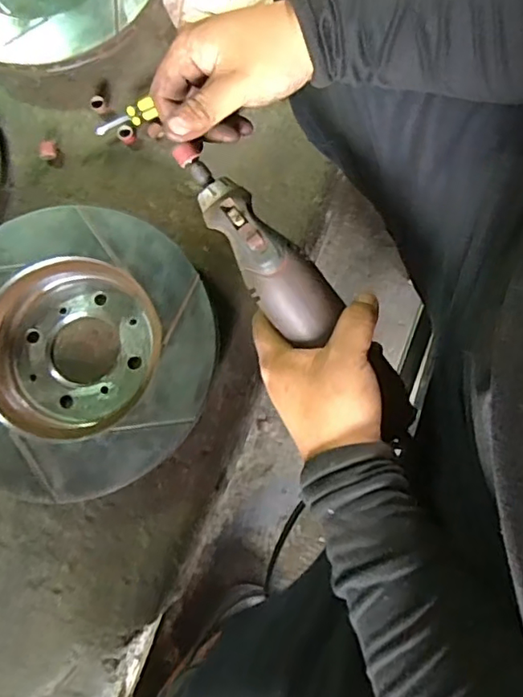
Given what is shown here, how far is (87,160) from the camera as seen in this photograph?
58.0 cm

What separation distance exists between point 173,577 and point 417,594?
334mm

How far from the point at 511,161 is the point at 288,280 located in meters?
0.160

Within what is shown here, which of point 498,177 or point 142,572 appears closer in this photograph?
point 498,177

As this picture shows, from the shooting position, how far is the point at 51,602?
553 mm

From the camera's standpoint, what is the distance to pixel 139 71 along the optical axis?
58.3cm

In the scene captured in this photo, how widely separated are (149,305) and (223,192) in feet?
0.672

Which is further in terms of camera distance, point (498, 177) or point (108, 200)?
point (108, 200)

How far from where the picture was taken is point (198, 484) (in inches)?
21.96

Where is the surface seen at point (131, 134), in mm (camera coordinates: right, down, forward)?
(-131, -222, 568)

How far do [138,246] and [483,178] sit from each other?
0.313 meters

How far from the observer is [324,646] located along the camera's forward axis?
1.139 ft

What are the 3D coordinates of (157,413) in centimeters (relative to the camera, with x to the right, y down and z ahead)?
(-8.8, 5.3, 51.5)

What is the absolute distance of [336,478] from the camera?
306 millimetres

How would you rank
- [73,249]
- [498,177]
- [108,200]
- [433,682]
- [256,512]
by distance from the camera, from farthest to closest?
1. [256,512]
2. [108,200]
3. [73,249]
4. [498,177]
5. [433,682]

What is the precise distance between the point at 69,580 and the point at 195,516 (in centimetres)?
11.9

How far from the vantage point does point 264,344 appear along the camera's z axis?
14.18 inches

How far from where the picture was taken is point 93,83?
0.586 m

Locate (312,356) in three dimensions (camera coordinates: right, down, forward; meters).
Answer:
(0.032, 0.002, 0.336)

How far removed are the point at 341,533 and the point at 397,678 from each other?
6.6cm

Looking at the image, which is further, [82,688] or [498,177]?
[82,688]

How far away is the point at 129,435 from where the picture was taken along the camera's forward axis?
20.39 inches

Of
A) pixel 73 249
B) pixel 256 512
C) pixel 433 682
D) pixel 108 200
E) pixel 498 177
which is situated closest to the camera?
pixel 433 682
